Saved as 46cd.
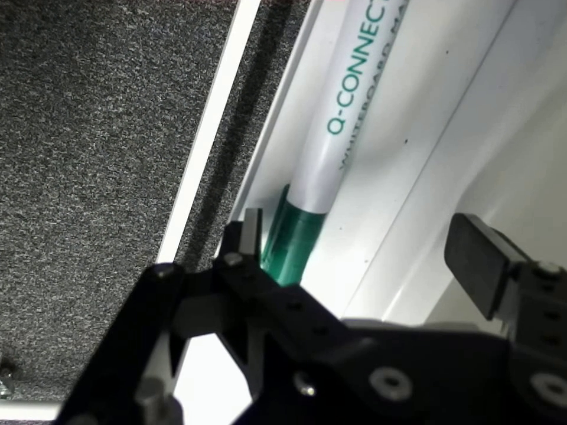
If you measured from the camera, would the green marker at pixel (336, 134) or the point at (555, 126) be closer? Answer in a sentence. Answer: Of the point at (555, 126) and the green marker at pixel (336, 134), the one nearer the lens is the green marker at pixel (336, 134).
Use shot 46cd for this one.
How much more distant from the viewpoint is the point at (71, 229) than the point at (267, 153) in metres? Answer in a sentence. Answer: Relative to the point at (267, 153), the point at (71, 229) is further back by 0.662 m.
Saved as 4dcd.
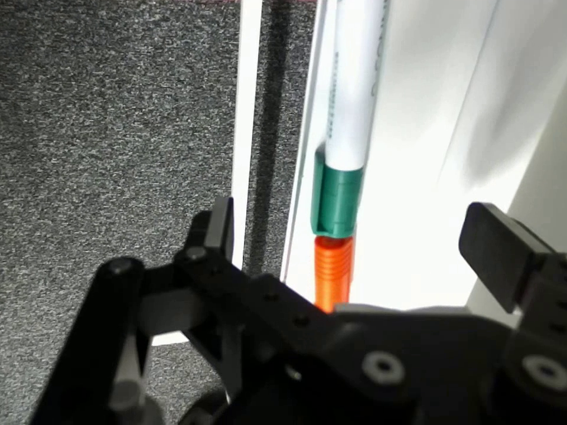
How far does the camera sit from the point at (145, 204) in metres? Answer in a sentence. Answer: The estimated depth of the point at (145, 204) from the camera is 0.879 m.
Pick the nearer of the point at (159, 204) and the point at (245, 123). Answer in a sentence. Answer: Between the point at (159, 204) and the point at (245, 123), the one that comes first in depth is the point at (245, 123).
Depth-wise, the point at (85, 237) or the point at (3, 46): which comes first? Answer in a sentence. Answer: Of the point at (85, 237) and the point at (3, 46), the shallower in depth is the point at (3, 46).
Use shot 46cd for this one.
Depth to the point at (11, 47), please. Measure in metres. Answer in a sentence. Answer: The depth of the point at (11, 47) is 0.642 m.
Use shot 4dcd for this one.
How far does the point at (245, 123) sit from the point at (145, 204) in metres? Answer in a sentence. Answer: The straight-line distance between the point at (145, 204) and the point at (245, 123) is 0.361 m.
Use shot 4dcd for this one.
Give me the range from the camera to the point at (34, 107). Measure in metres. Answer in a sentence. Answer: The point at (34, 107) appears at a camera distance of 0.716 m.
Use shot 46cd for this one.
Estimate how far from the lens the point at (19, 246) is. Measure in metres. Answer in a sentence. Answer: Measured from the camera, the point at (19, 246) is 0.793 m away.
